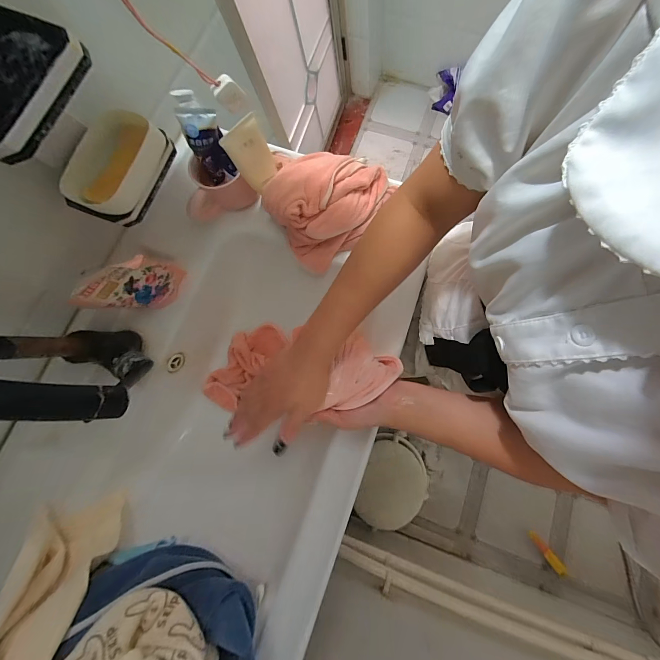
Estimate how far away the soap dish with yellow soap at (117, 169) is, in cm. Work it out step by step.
Edges: (142, 116), (91, 215)
True size: about 13.8 cm
Apparent size = sqrt((142 - 91)^2 + (215 - 116)^2) = 111 px
Focal length: about 320 px
Distance = focal length * true size / apparent size = 320 * 13.8 / 111 = 39.8 cm
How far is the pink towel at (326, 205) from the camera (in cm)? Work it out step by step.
Edges: (378, 165), (306, 269)
True size: about 20.2 cm
Apparent size = sqrt((378 - 306)^2 + (269 - 165)^2) = 126 px
Distance = focal length * true size / apparent size = 320 * 20.2 / 126 = 51.3 cm
